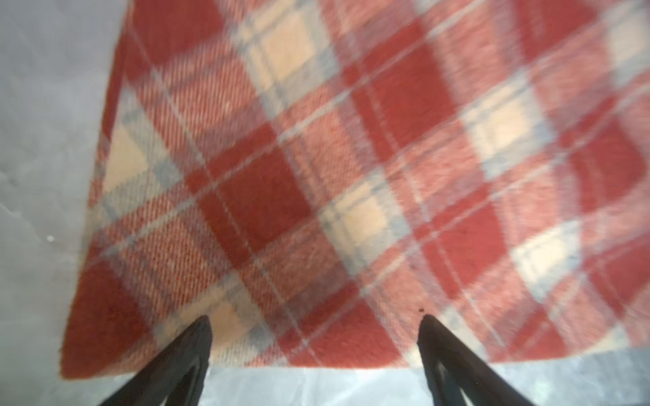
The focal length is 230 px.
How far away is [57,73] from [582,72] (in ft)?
0.833

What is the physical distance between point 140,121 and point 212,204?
48mm

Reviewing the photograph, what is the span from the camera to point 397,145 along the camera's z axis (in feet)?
0.381

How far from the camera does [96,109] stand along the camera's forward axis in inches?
4.08

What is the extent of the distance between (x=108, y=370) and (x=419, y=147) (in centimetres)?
18.8

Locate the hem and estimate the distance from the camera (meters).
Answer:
(246, 359), 0.130 meters

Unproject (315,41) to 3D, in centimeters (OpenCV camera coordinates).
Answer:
(-0.1, -7.0, 10.8)

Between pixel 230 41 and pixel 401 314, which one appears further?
pixel 401 314

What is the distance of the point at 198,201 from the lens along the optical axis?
114 mm

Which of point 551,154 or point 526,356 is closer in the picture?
point 551,154

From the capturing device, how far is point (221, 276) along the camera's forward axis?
12.2cm

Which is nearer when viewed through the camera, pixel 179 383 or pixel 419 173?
pixel 179 383

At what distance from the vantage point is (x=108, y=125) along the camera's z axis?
10.5 centimetres

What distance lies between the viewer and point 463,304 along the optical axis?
0.454ft

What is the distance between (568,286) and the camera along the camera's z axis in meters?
0.142

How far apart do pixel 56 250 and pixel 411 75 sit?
187mm

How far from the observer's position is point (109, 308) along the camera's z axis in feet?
0.365

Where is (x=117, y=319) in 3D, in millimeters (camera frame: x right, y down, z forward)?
(-98, 55, 112)
